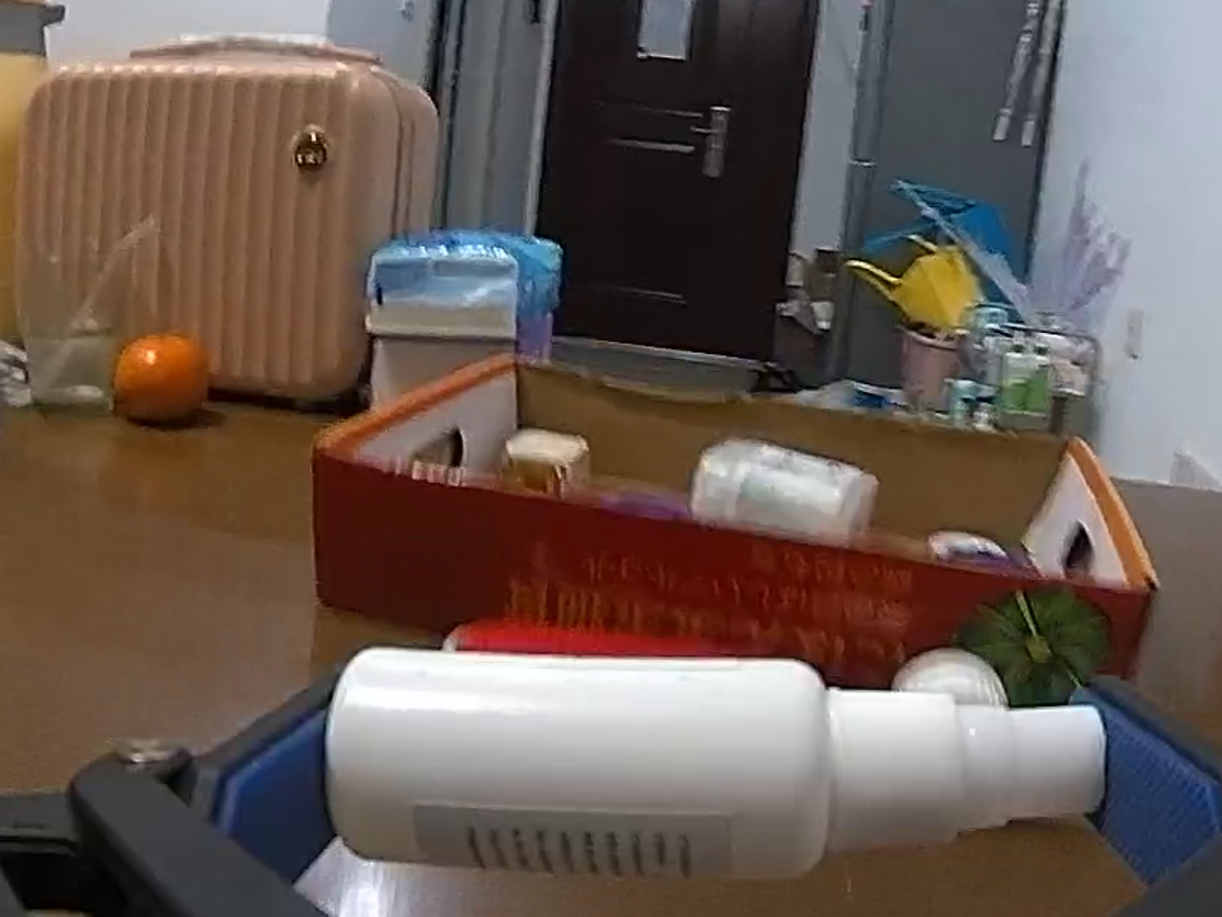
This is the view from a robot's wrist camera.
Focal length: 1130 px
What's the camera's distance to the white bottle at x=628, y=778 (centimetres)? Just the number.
11.0
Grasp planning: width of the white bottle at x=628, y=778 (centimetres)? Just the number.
2.3
